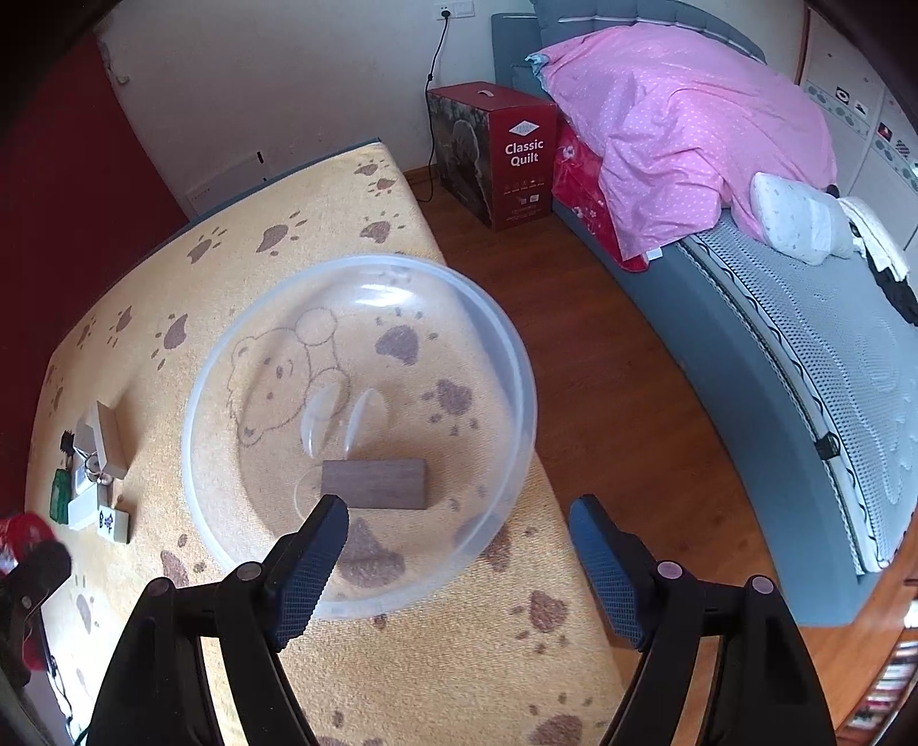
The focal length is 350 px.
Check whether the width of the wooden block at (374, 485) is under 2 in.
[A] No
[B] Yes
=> B
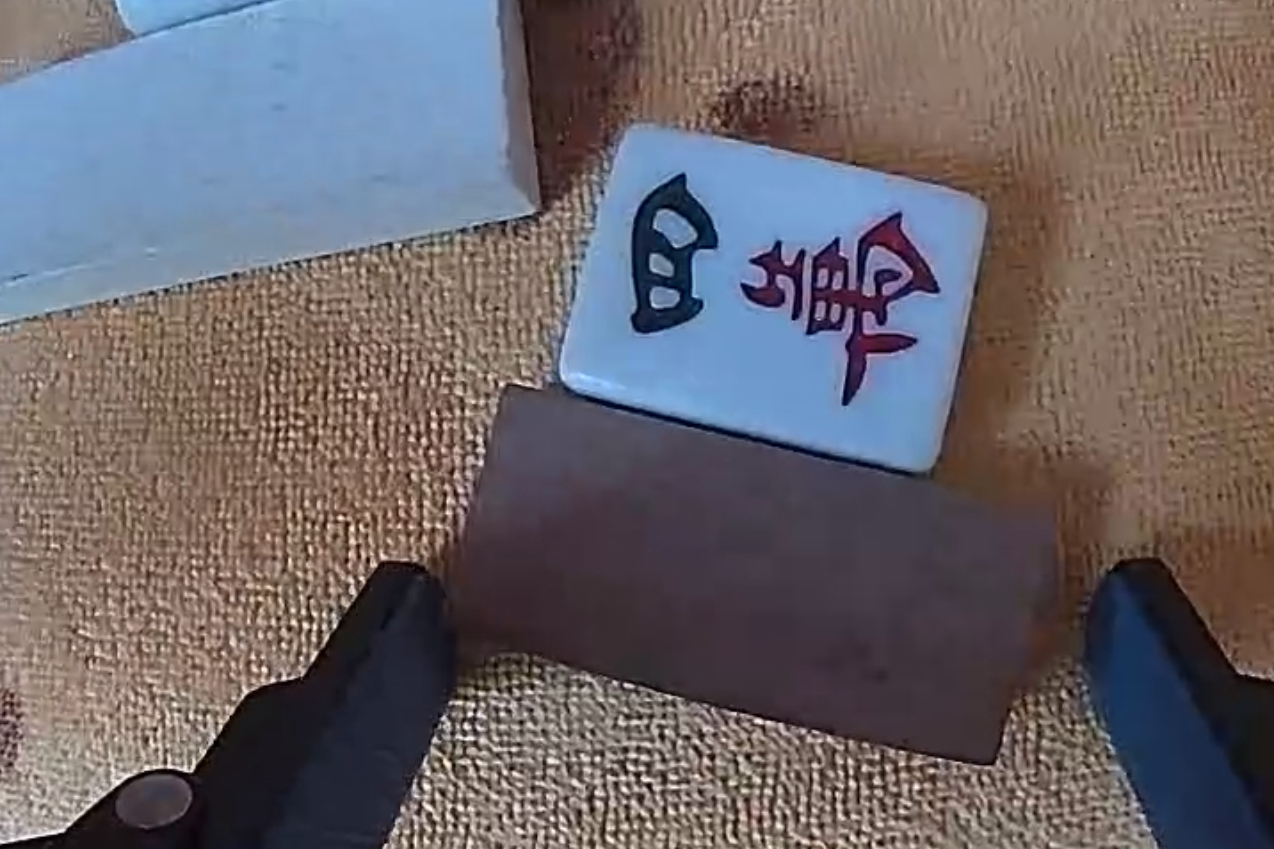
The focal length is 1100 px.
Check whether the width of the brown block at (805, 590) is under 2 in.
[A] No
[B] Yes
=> B
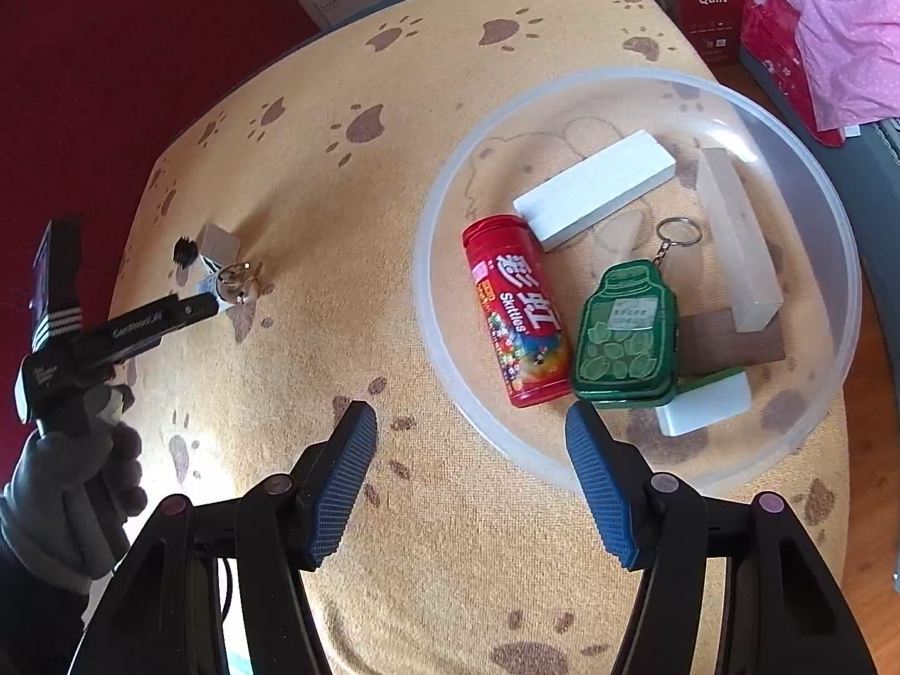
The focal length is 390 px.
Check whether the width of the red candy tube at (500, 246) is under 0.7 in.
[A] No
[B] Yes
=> A
